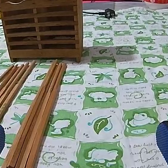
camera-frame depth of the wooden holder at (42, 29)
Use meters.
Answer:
0.309 m
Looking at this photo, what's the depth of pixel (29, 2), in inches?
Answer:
11.0 in
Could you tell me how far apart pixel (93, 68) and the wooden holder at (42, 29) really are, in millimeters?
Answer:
112 mm
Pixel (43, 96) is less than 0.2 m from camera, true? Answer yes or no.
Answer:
No
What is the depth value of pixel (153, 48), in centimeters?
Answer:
34.9 cm
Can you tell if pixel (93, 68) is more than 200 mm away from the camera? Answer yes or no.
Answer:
Yes
